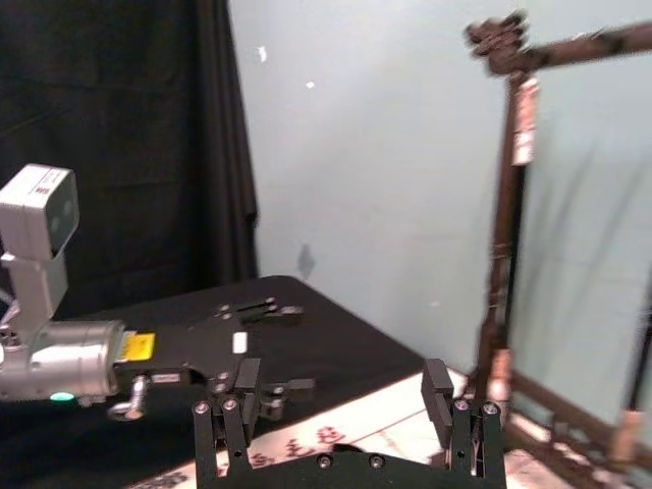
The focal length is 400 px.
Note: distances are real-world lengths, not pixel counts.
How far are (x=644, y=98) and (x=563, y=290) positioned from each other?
0.167 m

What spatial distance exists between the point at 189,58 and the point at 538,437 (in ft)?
2.998

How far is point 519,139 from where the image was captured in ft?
0.840

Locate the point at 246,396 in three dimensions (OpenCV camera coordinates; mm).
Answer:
(-28, 54, 143)

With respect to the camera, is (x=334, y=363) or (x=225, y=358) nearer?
(x=225, y=358)

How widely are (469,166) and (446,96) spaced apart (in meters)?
0.084

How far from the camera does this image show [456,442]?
12.4 cm

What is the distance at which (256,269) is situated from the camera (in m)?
1.011

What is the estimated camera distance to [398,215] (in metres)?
0.552

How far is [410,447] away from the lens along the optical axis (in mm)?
368

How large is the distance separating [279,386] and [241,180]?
2.343 ft

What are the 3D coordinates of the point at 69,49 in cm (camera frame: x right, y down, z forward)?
(-47.1, -36.3, 73.7)

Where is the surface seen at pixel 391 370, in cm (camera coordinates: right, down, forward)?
(8.2, 15.2, 48.5)

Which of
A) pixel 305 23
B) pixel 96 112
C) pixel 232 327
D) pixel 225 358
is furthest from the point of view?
pixel 96 112

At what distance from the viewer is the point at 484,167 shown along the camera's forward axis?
0.421m

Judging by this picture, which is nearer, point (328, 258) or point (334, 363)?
point (334, 363)

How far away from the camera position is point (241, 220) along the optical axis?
3.135ft

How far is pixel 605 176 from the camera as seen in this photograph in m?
0.319

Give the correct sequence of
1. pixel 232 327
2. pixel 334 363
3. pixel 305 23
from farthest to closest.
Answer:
pixel 305 23 → pixel 334 363 → pixel 232 327

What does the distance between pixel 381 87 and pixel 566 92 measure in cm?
25.1

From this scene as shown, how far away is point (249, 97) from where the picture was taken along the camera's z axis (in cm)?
93.3

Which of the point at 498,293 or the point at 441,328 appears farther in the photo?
the point at 441,328

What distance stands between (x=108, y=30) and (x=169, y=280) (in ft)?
1.742
